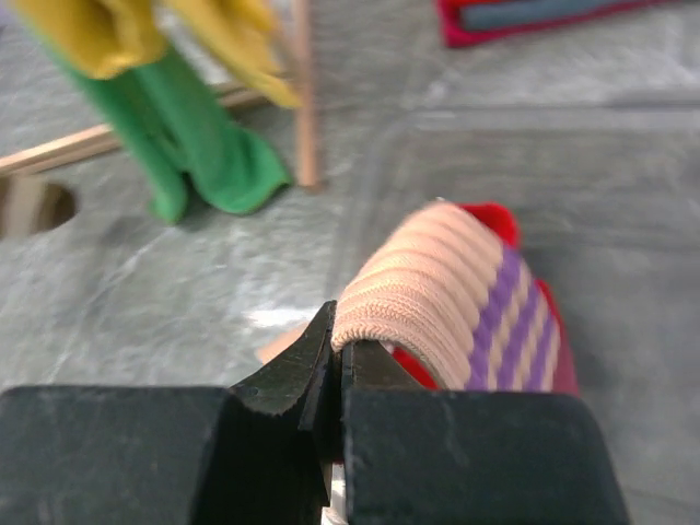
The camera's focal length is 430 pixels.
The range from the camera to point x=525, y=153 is 382 millimetres.
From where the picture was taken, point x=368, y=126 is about 441 millimetres away.
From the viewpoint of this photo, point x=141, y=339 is 450 millimetres away.
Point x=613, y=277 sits 333 millimetres from the camera.
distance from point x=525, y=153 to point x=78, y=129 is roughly 572 millimetres
